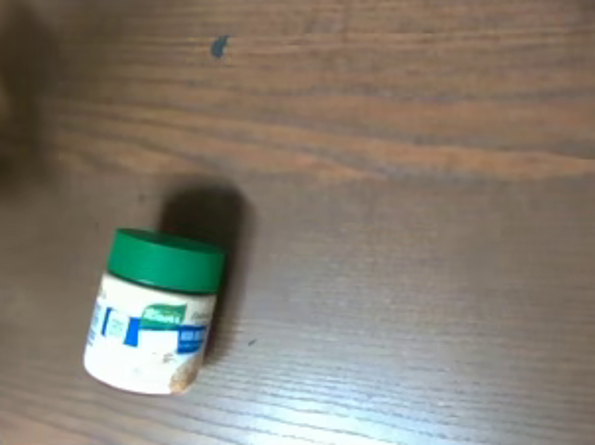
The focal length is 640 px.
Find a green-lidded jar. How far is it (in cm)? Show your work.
Position in the image: (164, 268)
Opposite edges: (98, 300), (207, 326)
Size in pixels = sqrt((207 - 98)^2 + (326 - 300)^2) = 112 px
True size ≈ 6.2 cm
Depth = focal length * true size / size in pixels = 640 * 6.2 / 112 = 35.4 cm
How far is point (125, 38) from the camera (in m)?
0.44
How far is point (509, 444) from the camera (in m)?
0.35
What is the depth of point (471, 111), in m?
0.37
